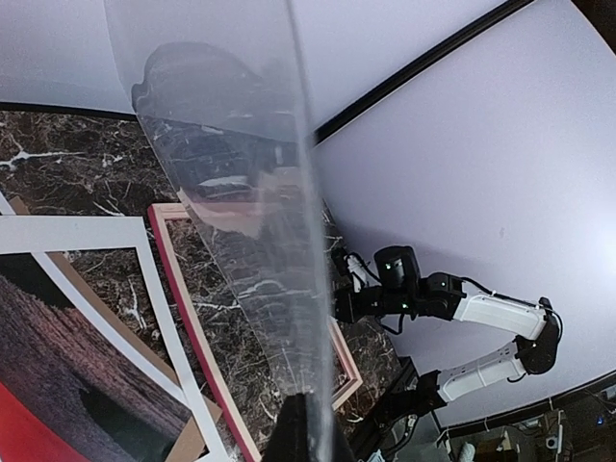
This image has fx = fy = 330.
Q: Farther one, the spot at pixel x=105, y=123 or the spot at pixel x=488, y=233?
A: the spot at pixel x=488, y=233
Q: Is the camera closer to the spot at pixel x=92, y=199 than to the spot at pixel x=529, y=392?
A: yes
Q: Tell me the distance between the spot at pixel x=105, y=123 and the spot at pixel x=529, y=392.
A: 119.1 cm
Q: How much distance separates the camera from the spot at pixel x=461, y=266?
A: 81.4 cm
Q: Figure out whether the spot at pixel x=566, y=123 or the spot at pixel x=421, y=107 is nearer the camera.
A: the spot at pixel x=566, y=123
